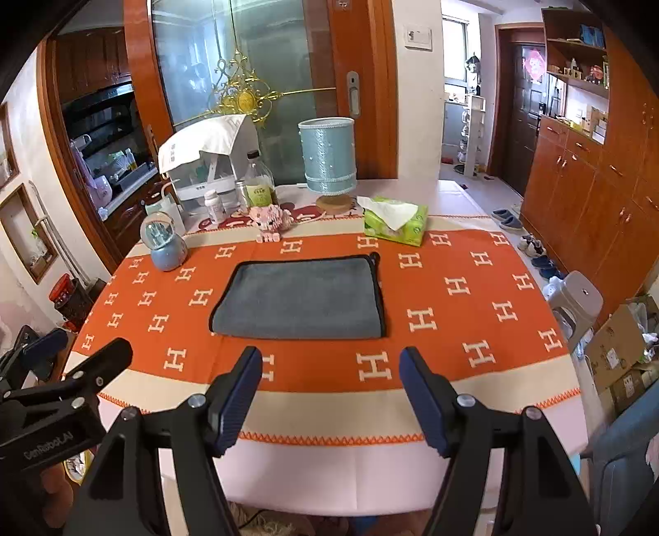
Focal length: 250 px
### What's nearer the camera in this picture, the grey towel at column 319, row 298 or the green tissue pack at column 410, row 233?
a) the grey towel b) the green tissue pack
a) the grey towel

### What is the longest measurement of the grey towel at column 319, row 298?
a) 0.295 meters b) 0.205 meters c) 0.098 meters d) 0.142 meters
a) 0.295 meters

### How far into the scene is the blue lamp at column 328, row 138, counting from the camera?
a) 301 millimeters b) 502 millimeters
b) 502 millimeters

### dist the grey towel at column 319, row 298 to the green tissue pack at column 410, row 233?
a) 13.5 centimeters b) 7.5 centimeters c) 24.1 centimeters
c) 24.1 centimeters

